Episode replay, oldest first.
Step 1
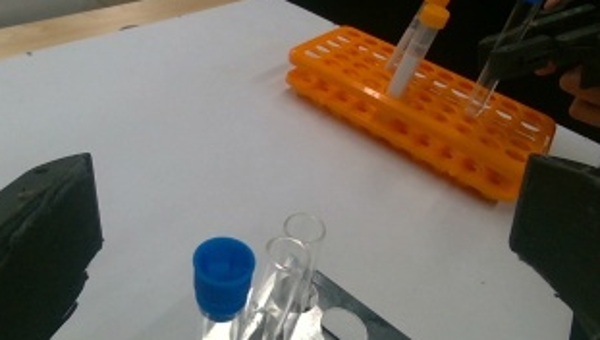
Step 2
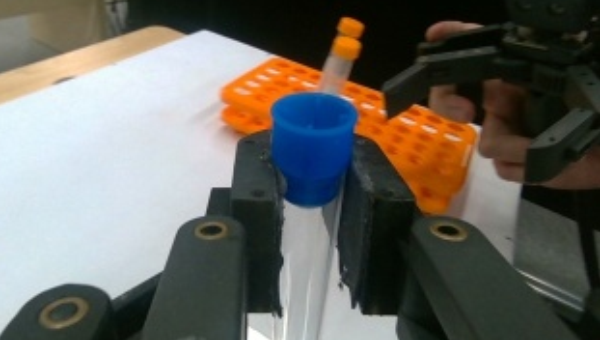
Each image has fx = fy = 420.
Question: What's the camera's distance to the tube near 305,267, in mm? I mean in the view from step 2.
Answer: Estimated at 95 mm.

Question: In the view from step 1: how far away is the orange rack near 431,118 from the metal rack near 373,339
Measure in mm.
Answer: Roughly 246 mm in a straight line.

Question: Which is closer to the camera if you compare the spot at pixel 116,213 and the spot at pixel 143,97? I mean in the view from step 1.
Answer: The spot at pixel 116,213 is in front.

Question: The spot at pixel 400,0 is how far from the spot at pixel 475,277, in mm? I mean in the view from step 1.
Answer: Somewhere around 1001 mm.

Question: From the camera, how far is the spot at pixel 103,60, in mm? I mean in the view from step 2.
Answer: About 571 mm from the camera.

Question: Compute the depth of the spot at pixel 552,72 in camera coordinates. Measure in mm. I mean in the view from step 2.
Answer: The camera is 254 mm from the spot at pixel 552,72.

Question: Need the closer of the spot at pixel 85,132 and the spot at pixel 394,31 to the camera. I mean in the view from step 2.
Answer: It's the spot at pixel 85,132.

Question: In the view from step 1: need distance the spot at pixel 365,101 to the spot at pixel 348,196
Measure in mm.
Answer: About 98 mm apart.

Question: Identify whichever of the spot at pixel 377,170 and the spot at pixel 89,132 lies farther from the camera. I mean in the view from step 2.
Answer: It's the spot at pixel 89,132.

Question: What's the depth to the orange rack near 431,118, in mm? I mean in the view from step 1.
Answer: About 372 mm from the camera.

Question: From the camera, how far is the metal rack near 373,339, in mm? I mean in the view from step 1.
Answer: Maybe 169 mm.

